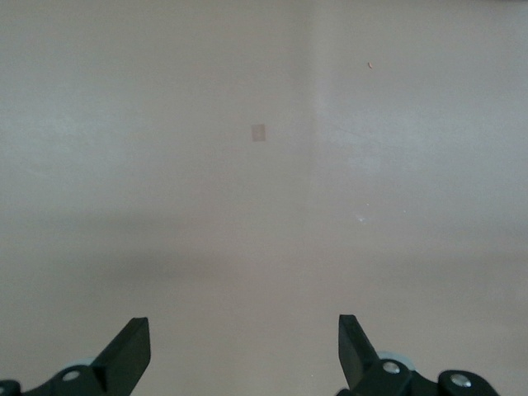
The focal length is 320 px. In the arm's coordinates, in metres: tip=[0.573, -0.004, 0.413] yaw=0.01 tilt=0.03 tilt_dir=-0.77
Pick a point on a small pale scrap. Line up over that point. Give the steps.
Small pale scrap: pixel (257, 129)
Where the gripper would land: (256, 210)
Offset right in the picture ≈ 0.006 m
Offset up in the picture ≈ 0.144 m
Picture right, in the arm's axes = (cos(yaw), sin(yaw)) = (cos(0.01), sin(0.01)) = (1.000, 0.010)
Picture up, in the arm's axes = (-sin(yaw), cos(yaw)) = (-0.010, 1.000)
Move = offset right × picture right + offset up × picture up = 0.006 × (1.000, 0.010) + 0.144 × (-0.010, 1.000) = (0.005, 0.144) m
New position = tip + move = (0.573, -0.004) + (0.005, 0.144) = (0.578, 0.140) m
Distance to move = √(0.005² + 0.144²) = 0.144 m
Lined up before moving (within 0.02 m)? 0.144 ≥ 0.02, so no
